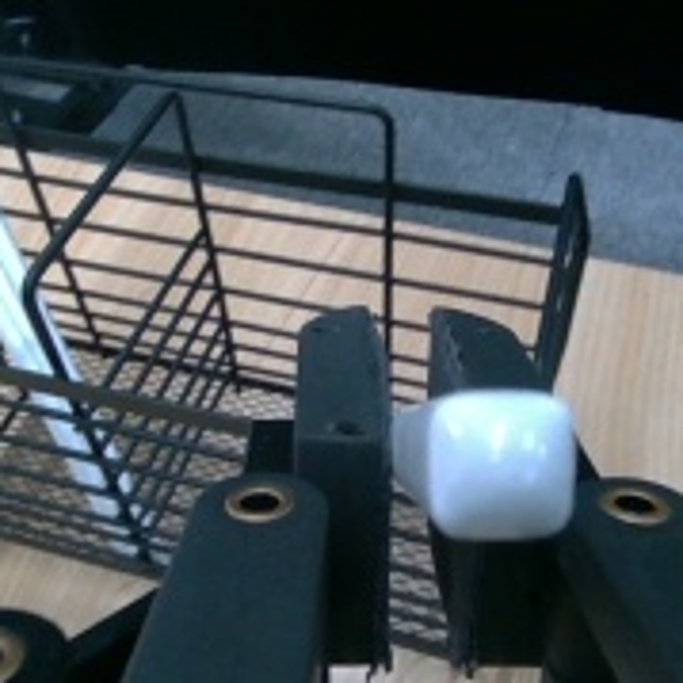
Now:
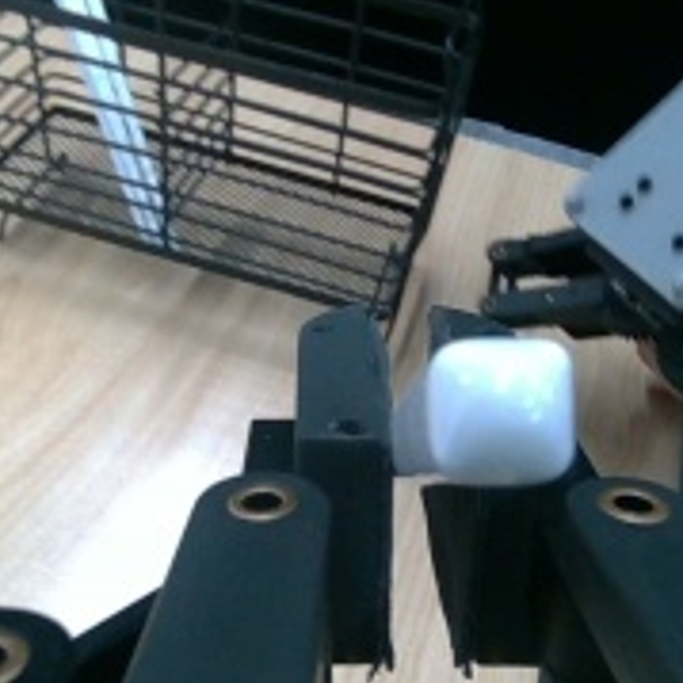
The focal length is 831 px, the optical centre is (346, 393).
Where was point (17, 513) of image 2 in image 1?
out of view
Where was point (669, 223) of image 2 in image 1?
out of view
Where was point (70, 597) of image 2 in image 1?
out of view
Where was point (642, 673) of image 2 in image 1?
on the gripper
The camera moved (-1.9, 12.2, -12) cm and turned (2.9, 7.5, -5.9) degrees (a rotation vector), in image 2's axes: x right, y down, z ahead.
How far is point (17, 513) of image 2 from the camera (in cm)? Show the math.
In image 1: out of view, so can't triangulate
Depth by eye ~ 30.6 cm
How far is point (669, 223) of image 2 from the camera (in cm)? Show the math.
In image 1: out of view, so can't triangulate
Depth by eye ~ 25.5 cm
